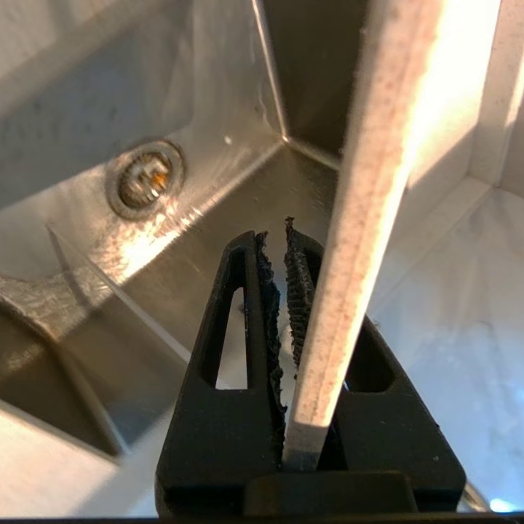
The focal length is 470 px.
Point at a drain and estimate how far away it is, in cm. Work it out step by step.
Pixel: (147, 169)
Edge pixels: (107, 198), (182, 162)
Apparent size = sqrt((182 - 107)^2 + (198 - 162)^2) = 83 px
Physical size: about 11.5 cm
Distance from the camera = focal length * physical size / apparent size = 470 * 11.5 / 83 = 65.1 cm
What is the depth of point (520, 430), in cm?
54.4
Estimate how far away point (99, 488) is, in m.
0.51
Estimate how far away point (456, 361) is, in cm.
60.3
